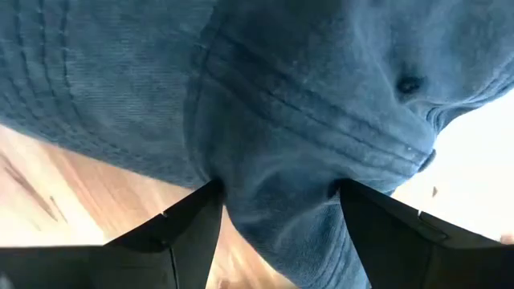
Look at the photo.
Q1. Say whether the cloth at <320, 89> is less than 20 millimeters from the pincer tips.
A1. No

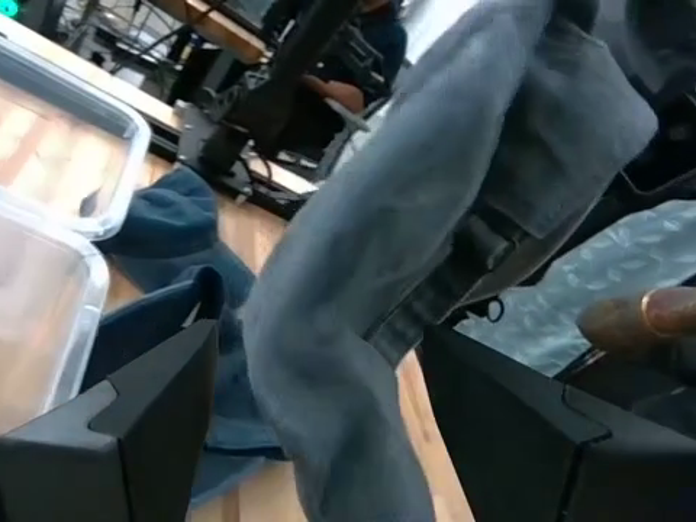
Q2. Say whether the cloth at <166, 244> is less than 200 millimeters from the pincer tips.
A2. No

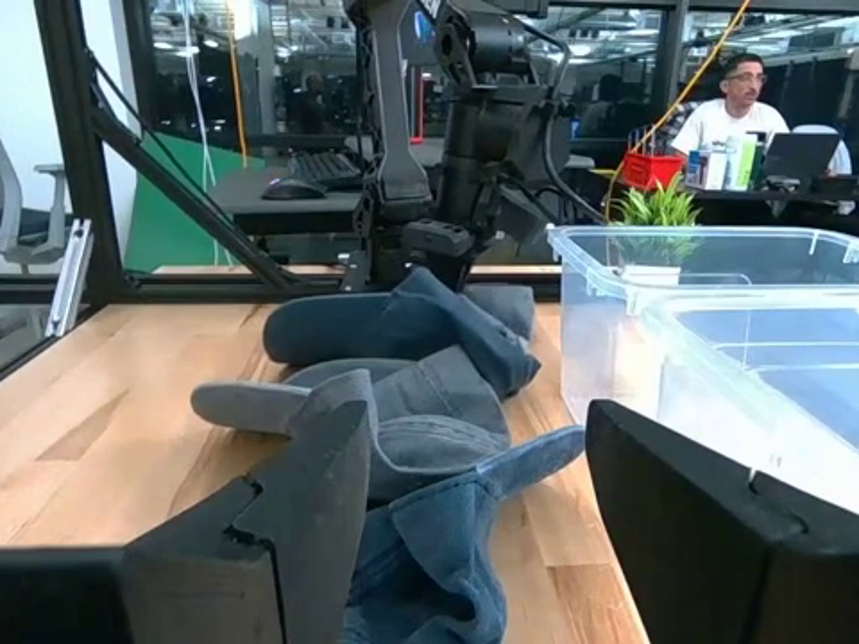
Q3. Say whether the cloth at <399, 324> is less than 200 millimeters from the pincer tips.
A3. No

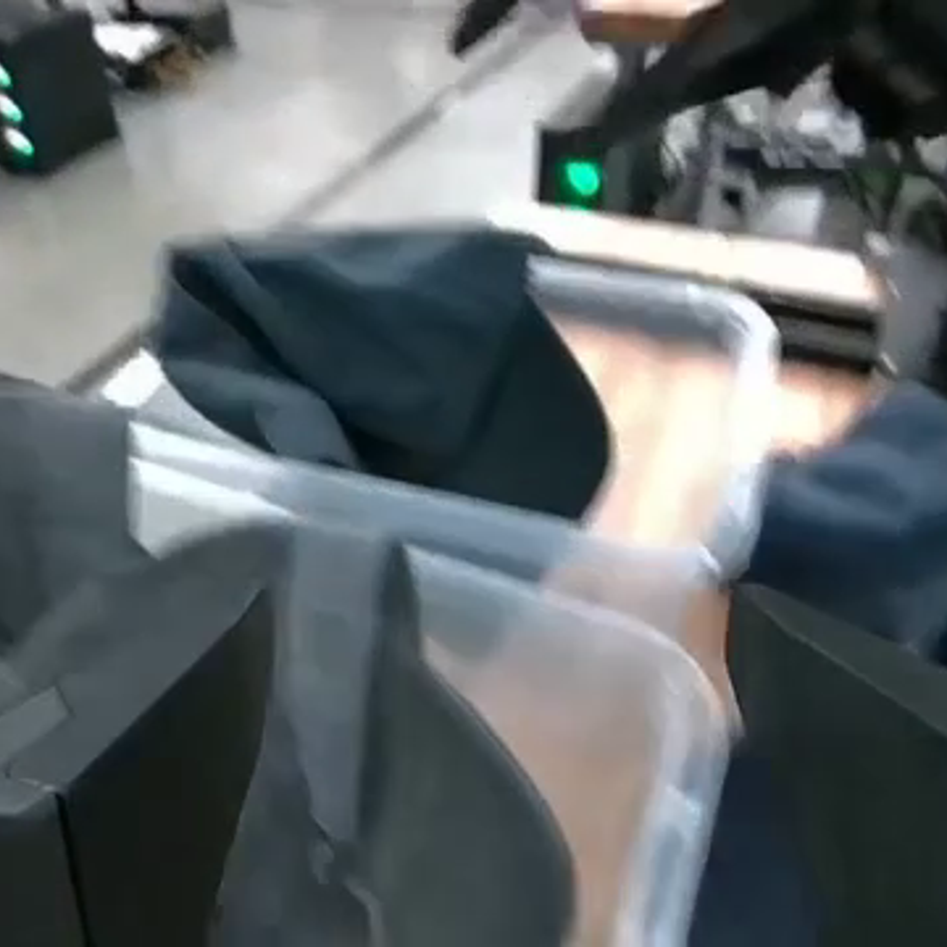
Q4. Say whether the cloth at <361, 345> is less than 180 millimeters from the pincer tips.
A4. No

